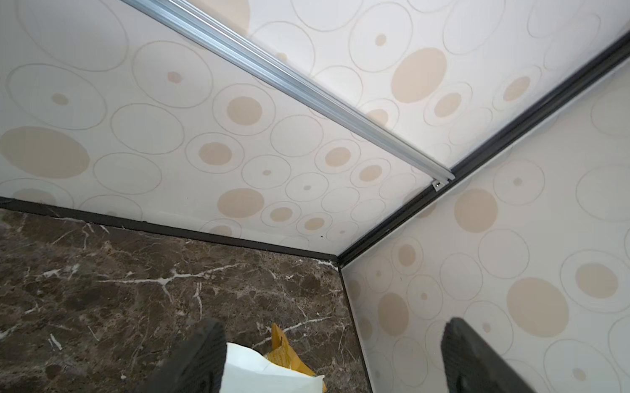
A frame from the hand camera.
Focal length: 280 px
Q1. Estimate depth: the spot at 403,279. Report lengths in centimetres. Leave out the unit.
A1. 80.8

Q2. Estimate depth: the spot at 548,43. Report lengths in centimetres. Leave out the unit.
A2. 49.3

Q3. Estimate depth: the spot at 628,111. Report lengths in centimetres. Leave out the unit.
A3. 50.2

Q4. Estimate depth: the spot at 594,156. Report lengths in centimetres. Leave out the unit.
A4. 53.1

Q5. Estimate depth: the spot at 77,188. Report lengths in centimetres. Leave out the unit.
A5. 54.1

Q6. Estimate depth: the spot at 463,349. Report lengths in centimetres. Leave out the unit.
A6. 8.0

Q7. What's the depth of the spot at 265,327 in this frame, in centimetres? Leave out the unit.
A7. 65.4

